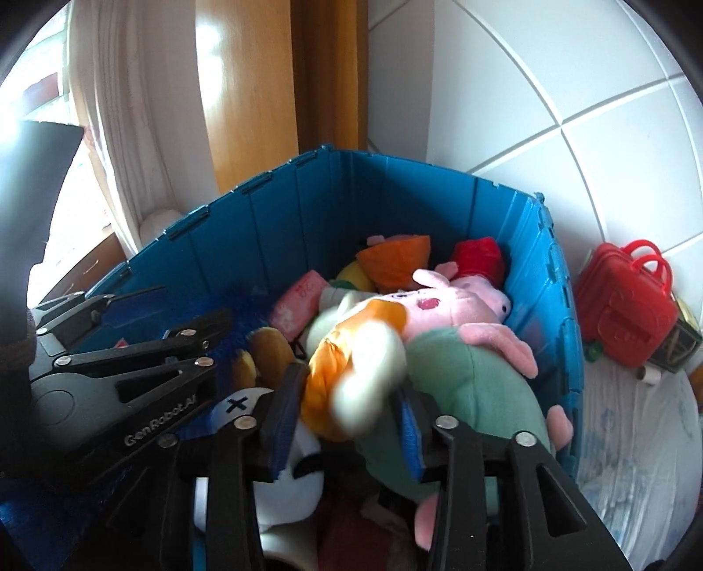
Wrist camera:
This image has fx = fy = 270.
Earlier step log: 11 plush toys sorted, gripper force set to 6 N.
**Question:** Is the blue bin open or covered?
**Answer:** Open, no lid on

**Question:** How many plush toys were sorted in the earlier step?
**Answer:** 11 plush toys

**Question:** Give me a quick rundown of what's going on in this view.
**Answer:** A black gripper is reaching into a blue plastic bin full of plush toys, with a blurry orange-and-white one between its jaws. The bin sits near a white tiled wall, with a red case off to the right and a curtained window on the left.

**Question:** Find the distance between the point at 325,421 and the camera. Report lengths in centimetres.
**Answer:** 10.4 cm.

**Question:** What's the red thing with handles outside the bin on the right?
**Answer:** A small red toy-like carry case

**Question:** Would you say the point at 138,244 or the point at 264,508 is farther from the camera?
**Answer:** The point at 138,244.

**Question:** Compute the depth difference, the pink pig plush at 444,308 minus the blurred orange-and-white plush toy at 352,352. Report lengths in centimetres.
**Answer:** 6.7 cm.

